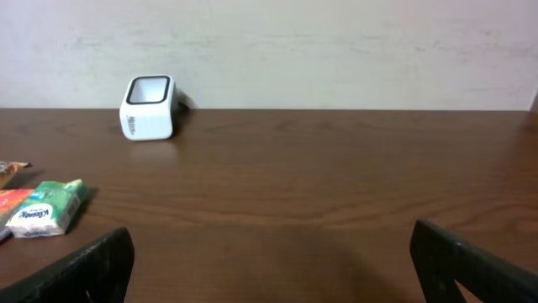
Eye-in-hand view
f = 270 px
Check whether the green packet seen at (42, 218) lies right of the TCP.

no

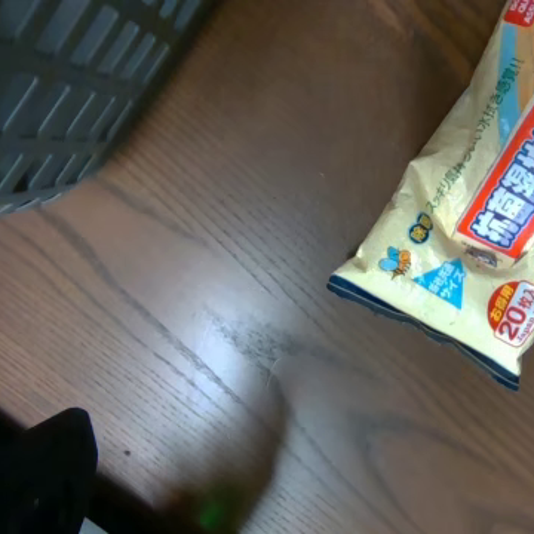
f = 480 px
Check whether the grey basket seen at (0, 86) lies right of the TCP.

no

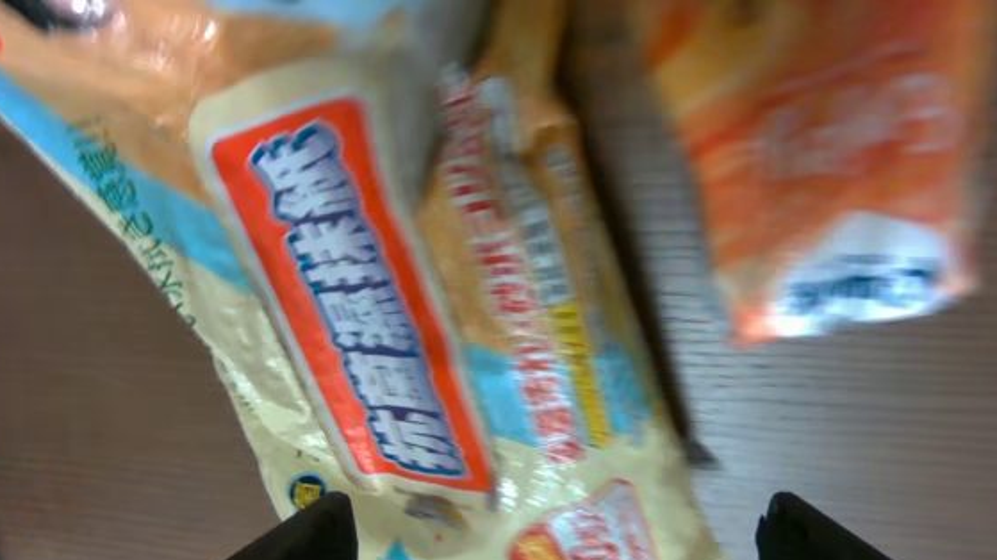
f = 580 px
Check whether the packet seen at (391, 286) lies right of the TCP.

no

